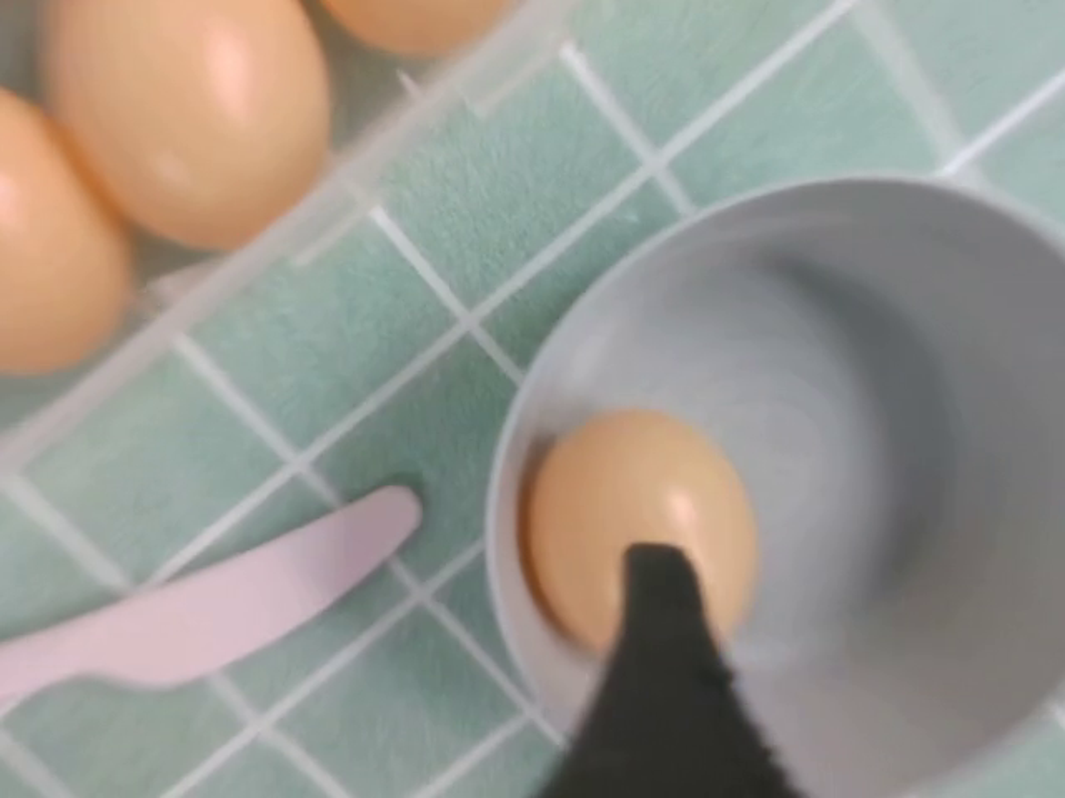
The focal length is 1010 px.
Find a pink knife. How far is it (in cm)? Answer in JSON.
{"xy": [183, 630], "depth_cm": 22.8}
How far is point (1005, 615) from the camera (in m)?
0.20
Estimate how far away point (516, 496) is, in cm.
19.6
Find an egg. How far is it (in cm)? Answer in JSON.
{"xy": [190, 103], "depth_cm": 16.0}
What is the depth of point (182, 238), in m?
0.18
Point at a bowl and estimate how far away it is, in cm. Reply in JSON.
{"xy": [859, 333], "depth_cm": 21.6}
